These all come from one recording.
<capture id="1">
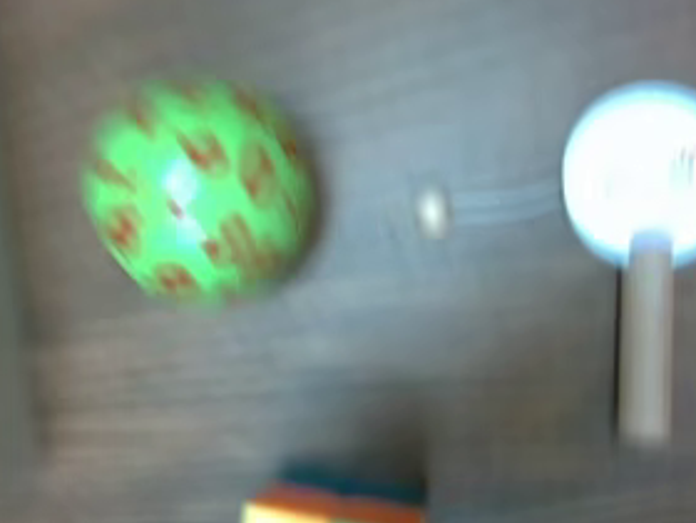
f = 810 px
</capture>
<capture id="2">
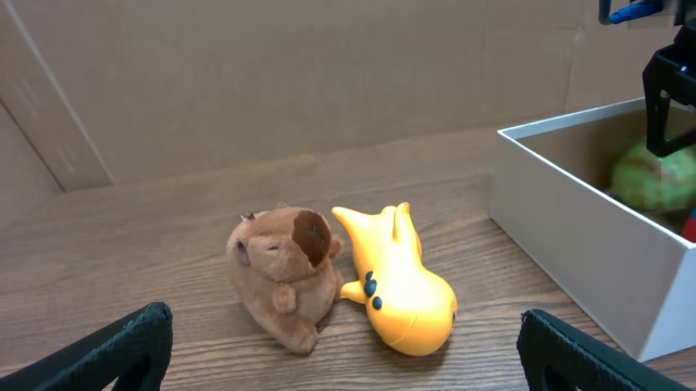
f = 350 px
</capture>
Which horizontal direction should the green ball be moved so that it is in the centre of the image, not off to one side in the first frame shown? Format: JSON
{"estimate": "right"}
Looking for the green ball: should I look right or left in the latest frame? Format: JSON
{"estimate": "right"}
